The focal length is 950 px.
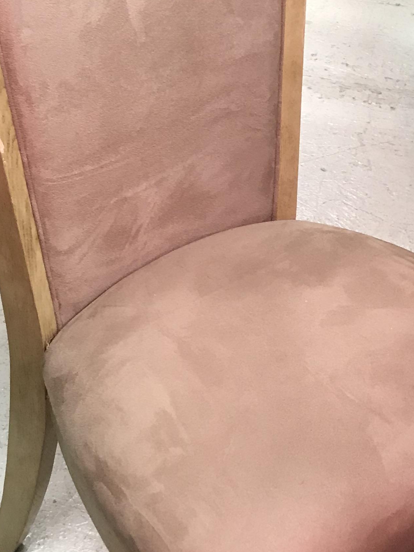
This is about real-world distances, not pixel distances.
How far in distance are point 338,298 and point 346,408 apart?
0.50 feet

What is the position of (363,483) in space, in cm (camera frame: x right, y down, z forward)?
(14, 19, 88)

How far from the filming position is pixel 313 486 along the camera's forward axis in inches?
34.1

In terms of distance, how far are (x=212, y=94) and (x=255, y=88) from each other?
0.06 metres

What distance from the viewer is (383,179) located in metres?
2.06

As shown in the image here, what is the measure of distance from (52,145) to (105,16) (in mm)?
136

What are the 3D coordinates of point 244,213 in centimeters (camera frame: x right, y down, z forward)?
(5, -8, 117)

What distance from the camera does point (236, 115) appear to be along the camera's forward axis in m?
1.08

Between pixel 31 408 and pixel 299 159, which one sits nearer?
pixel 31 408

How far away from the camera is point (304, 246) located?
1.11 m

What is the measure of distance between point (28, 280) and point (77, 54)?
0.24 meters

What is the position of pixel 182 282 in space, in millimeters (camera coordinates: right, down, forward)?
(-27, 7, 1045)

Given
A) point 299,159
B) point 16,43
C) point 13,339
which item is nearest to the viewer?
point 16,43

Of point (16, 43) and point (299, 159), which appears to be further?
point (299, 159)

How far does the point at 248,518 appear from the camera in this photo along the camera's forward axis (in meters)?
0.85

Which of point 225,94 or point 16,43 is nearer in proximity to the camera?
point 16,43

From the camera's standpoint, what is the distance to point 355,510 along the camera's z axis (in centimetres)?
86

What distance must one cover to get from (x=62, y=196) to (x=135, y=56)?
161 millimetres

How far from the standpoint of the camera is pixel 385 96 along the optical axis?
7.63 ft

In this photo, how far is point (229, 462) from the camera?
34.6 inches

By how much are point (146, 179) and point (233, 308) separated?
0.17m

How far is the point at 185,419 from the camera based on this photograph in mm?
910

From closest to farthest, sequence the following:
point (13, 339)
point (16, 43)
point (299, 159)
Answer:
point (16, 43)
point (13, 339)
point (299, 159)
